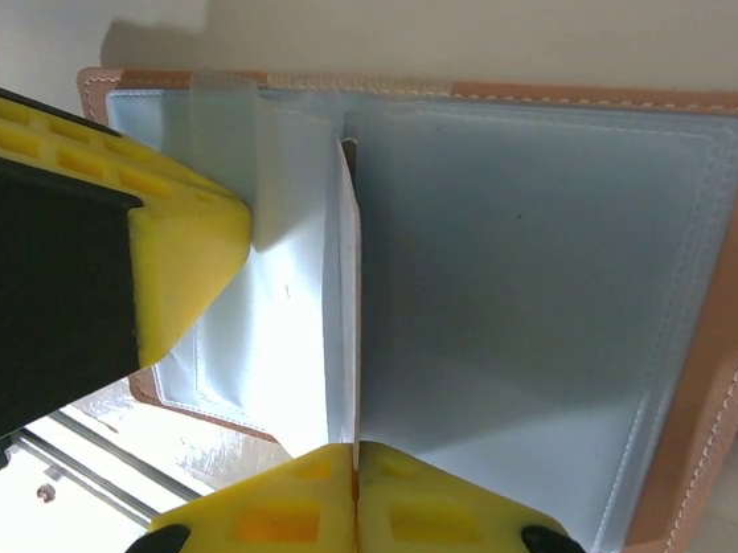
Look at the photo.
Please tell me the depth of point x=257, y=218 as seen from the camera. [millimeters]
About 124 mm.
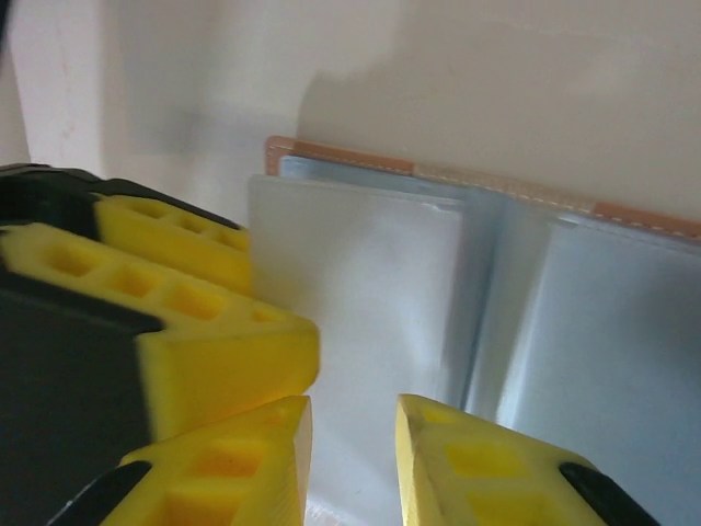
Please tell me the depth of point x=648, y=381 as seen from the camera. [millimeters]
About 75 mm.
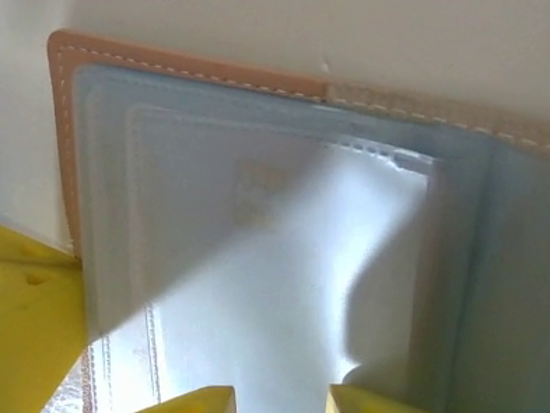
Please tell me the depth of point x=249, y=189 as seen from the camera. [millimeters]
About 94 mm.
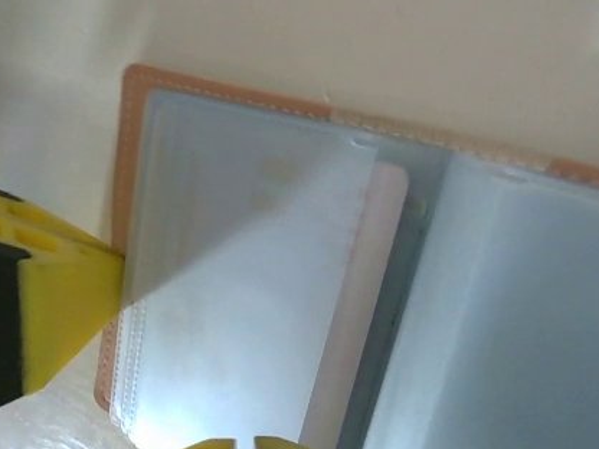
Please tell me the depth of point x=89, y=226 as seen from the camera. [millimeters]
About 163 mm.
